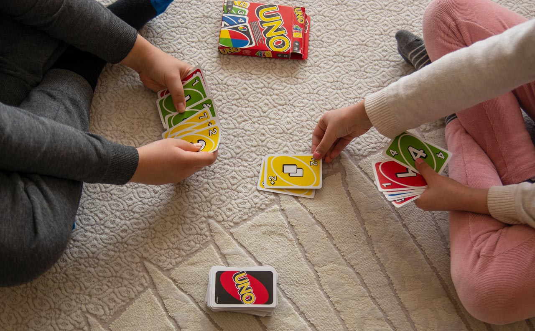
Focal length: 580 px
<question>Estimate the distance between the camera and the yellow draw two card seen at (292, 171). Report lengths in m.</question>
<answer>0.877 m.</answer>
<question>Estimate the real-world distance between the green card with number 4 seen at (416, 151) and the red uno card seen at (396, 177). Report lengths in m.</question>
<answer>0.046 m.</answer>
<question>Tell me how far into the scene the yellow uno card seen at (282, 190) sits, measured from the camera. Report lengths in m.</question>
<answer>0.873 m.</answer>
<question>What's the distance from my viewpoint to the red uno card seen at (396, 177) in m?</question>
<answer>0.835 m.</answer>
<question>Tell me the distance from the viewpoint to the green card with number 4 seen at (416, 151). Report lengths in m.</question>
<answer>0.830 m.</answer>
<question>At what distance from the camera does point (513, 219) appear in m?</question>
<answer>0.772 m.</answer>
